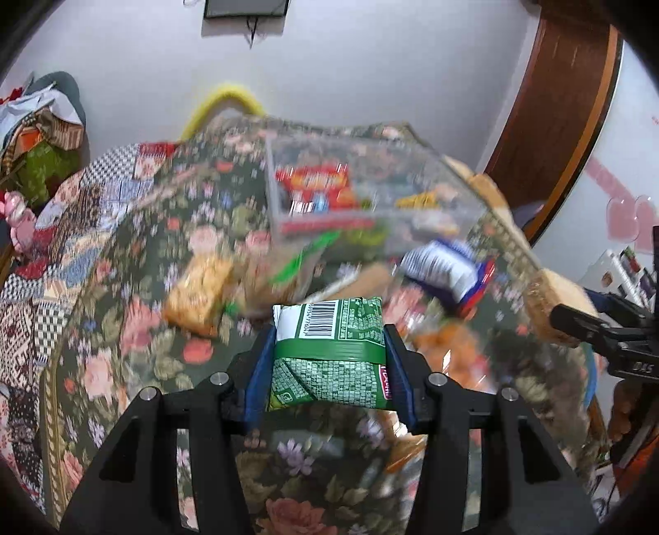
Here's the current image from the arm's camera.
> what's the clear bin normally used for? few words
storing and organizing small items
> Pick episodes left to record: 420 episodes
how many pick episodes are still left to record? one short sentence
There are 420 episodes left to record.
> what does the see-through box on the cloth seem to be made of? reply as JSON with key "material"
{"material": "plastic"}
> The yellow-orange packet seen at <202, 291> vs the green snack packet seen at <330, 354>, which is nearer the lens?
green snack packet
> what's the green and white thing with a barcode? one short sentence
It's a sealed packet, probably a snack.
